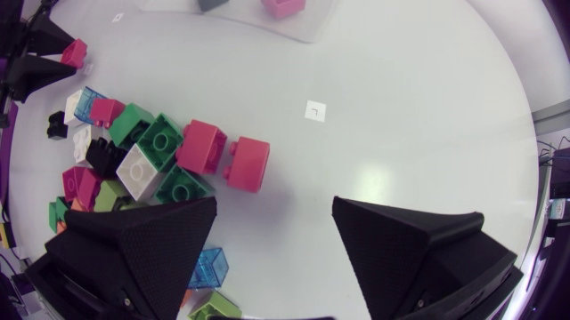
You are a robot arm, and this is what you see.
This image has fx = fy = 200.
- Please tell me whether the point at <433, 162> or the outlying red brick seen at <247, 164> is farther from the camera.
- The point at <433, 162>.
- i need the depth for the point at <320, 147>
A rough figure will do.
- 15 cm.
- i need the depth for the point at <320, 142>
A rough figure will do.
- 15 cm.
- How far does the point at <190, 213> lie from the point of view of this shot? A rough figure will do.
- 8 cm.
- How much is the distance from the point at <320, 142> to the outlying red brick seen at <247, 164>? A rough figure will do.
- 6 cm.
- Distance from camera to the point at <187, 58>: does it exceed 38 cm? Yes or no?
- No.
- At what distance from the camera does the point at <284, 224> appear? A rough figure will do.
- 15 cm.
